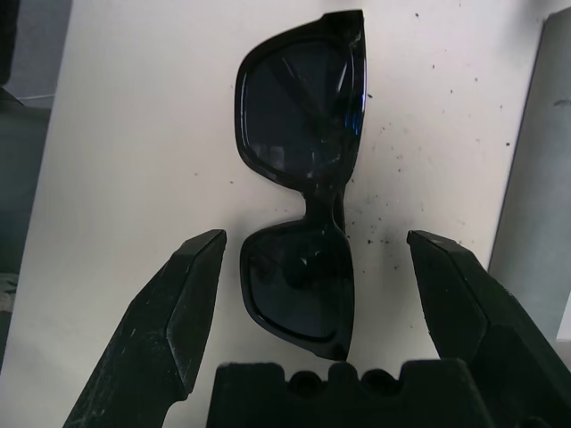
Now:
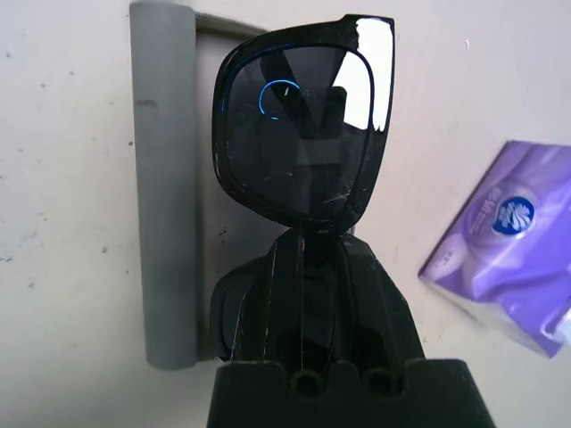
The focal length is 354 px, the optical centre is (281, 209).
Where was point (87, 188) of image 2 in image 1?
[470, 196]
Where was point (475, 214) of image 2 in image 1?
out of view
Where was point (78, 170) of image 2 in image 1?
[468, 179]
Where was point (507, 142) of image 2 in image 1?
out of view
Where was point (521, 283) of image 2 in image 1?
out of view
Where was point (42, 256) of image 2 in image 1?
hidden
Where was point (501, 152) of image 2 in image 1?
out of view
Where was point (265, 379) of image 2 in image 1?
on the gripper
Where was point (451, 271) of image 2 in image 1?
out of view
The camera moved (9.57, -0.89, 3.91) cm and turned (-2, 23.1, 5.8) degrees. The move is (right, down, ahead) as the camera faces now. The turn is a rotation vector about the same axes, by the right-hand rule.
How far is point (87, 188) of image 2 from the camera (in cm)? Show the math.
In image 1: (470, 196)
Lens distortion: small
Without the rotation = (470, 196) rotated by (2, -23.1, -5.8) degrees = (310, 176)
Parallax in x = 310 - 87 = 223 px
Pixels from centre = 310 - 281 = 29 px
Depth = (focal length · move right - pixels from centre · move ahead) / parallax = (354 · 9.57 - 29 · 3.91) / 223 = (3387.78 - 113.39) / 223 = 3274.39 / 223 = 14.7 cm
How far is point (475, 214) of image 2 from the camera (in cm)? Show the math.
In image 1: out of view, so can't triangulate
Depth by eye ≈ 23.8 cm
